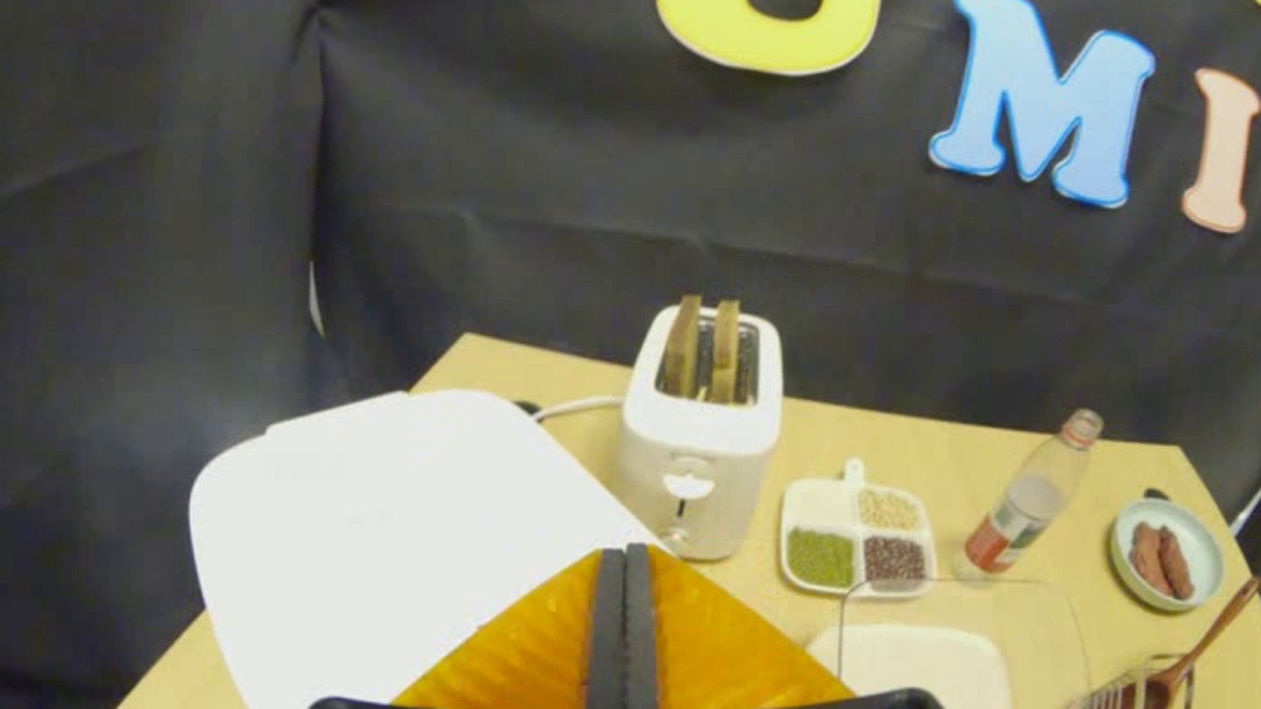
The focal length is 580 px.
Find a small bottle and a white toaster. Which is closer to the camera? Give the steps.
Small bottle: at (1046, 479), depth ≈ 39.1 cm
White toaster: at (697, 406), depth ≈ 49.6 cm
Comparison: 39.1 < 49.6
Closer to the camera: small bottle
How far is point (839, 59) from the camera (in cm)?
68.8
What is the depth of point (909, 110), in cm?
69.9
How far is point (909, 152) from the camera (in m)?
0.725
